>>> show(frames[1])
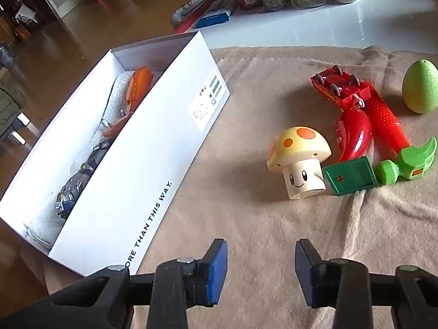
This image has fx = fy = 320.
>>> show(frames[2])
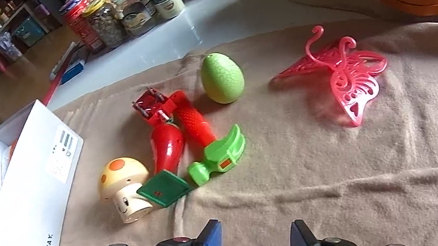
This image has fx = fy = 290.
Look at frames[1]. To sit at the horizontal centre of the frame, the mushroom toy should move left.
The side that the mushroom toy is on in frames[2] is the left.
